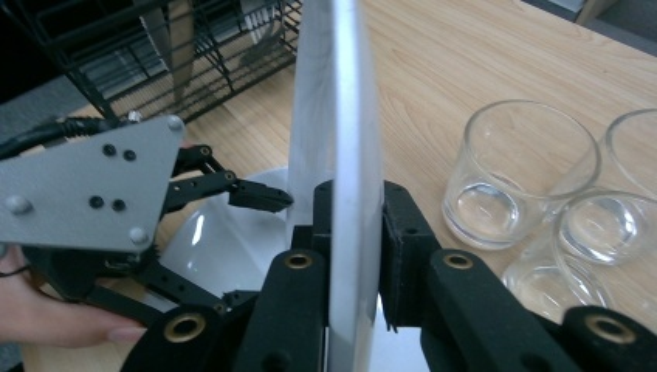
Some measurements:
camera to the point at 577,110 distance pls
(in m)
I'd say 0.312 metres.
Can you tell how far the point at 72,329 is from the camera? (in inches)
The point at 72,329 sits about 5.9 inches away.
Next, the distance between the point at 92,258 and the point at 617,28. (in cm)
About 177.9 centimetres.
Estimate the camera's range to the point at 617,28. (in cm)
Close to 127.9 centimetres.
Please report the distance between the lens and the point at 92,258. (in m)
The point at 92,258 sits about 0.157 metres away.
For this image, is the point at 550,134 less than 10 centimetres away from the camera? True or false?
false
